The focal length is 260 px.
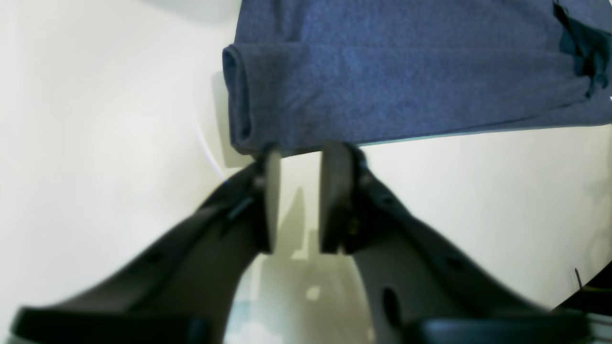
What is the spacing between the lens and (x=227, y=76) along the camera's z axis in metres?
0.19

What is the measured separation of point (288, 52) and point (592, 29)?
37.8cm

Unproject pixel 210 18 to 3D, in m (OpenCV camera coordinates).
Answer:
(-0.077, -0.119, 0.197)

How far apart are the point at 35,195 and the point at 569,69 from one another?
19.54 inches

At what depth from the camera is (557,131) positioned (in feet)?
0.89

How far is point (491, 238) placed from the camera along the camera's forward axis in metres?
0.24

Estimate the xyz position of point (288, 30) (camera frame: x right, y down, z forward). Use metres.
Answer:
(-0.019, -0.119, 0.214)

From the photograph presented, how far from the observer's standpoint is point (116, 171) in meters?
0.17

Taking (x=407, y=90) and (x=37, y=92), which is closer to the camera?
(x=37, y=92)

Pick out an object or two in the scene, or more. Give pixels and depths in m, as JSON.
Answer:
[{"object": "t-shirt", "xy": [406, 71], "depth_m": 0.233}]

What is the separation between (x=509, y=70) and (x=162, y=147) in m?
0.33

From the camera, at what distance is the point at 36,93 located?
165 millimetres

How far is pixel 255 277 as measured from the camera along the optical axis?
0.611 feet

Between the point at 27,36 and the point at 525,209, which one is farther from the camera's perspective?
the point at 525,209

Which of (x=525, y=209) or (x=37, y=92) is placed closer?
(x=37, y=92)

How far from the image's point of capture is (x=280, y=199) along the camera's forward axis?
196 millimetres

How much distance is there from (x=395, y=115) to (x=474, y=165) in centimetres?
9.1

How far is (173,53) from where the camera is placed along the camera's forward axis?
18.8 centimetres
